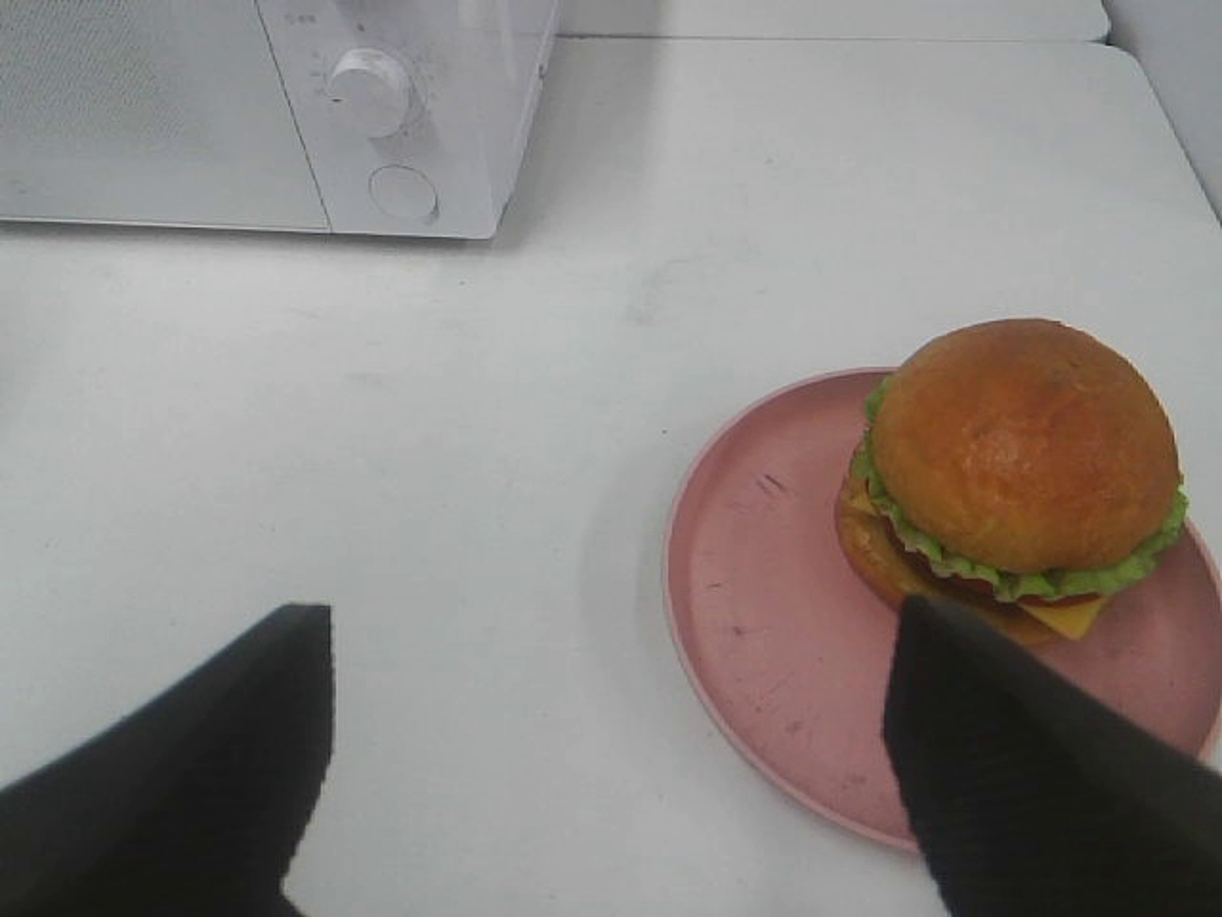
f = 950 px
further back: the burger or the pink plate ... The pink plate.
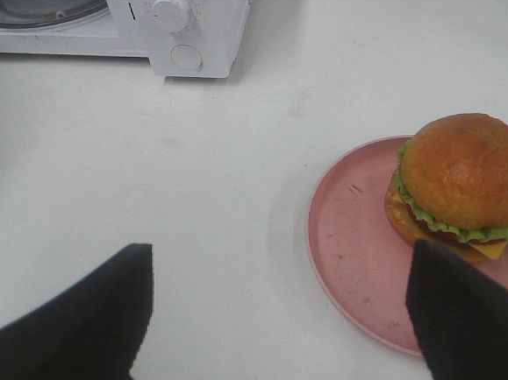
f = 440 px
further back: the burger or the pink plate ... The pink plate.
